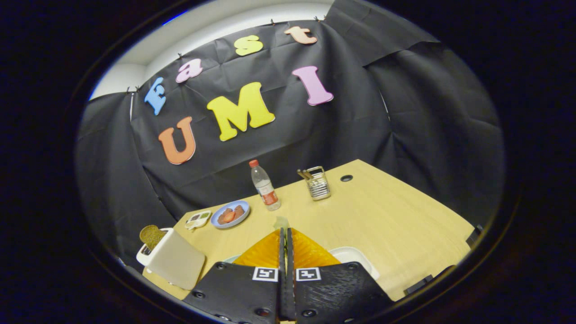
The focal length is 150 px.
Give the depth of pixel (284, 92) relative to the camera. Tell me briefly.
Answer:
Roughly 29.8 inches from the viewpoint.
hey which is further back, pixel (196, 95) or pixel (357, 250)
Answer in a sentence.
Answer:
The farther one is pixel (196, 95).
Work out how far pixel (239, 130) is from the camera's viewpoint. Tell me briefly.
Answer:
Looks like 31.1 inches.
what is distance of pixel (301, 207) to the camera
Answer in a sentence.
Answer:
That's 20.2 inches.
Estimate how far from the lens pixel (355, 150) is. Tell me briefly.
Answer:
Close to 34.9 inches.
